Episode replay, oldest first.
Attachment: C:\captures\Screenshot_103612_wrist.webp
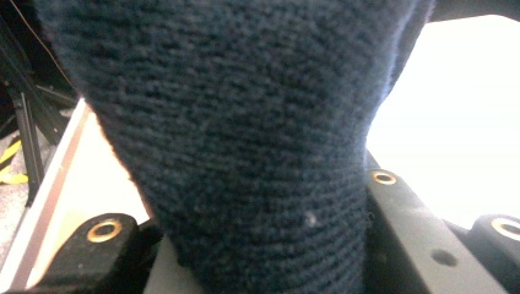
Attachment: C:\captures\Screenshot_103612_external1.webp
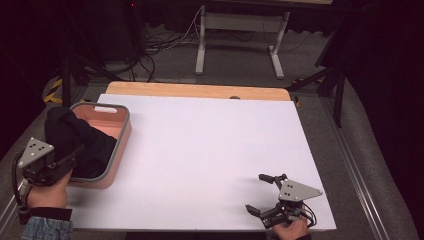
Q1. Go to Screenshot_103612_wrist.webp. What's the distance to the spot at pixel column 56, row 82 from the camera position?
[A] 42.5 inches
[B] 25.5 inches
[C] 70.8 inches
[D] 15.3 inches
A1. [A]

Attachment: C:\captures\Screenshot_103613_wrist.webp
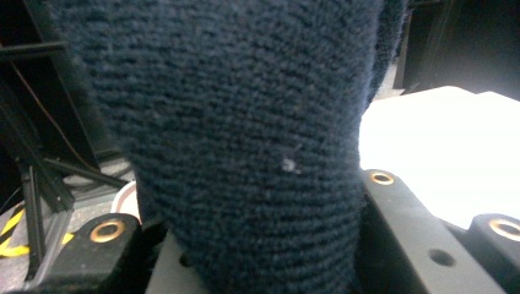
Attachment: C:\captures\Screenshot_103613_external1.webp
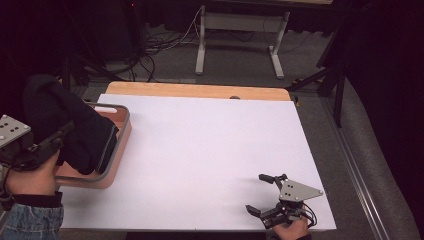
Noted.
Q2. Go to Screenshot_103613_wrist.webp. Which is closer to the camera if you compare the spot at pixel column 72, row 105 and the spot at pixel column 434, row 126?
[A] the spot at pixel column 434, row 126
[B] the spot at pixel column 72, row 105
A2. [A]

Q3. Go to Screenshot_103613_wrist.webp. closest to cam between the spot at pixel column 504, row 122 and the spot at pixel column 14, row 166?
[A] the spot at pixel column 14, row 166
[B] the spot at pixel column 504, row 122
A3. [B]

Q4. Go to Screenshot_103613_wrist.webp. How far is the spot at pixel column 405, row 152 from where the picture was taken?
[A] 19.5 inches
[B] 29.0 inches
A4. [A]

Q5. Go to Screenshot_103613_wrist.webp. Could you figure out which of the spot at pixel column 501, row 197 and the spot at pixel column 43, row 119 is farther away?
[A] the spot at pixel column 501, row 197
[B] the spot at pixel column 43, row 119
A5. [B]

